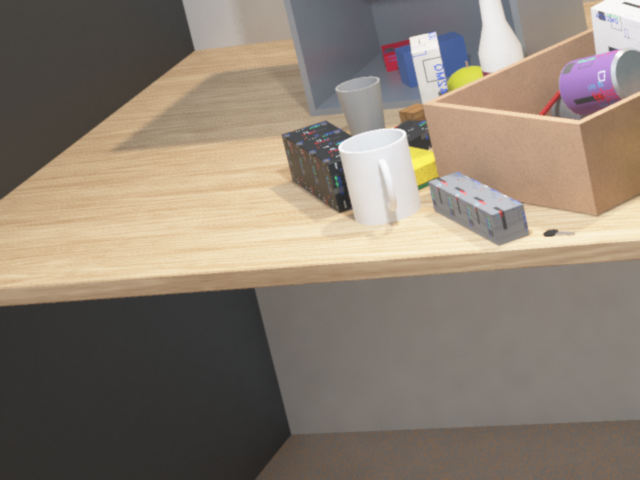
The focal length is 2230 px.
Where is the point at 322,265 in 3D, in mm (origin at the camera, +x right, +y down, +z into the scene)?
(3, 32, 2835)

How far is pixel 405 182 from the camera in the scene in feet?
9.573

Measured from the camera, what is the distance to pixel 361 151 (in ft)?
9.765

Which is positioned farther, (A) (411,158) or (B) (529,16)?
(B) (529,16)

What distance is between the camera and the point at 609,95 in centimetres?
287.2

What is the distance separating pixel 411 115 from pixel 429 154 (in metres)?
0.212

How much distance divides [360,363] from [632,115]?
4.942 feet

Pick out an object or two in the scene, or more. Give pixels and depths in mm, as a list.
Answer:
- mug (380, 176): 2901 mm

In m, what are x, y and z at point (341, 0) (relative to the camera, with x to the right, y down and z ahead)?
(0.035, -0.385, 3.587)

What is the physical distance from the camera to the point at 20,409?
3.442 m

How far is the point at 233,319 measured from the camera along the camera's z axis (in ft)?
13.552

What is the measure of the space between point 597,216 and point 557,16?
735 millimetres

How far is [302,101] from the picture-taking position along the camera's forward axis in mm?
3579

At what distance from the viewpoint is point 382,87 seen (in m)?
3.510

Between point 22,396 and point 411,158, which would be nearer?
point 411,158

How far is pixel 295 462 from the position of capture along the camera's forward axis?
4195mm

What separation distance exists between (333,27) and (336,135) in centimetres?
49.4

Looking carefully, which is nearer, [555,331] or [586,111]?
[586,111]
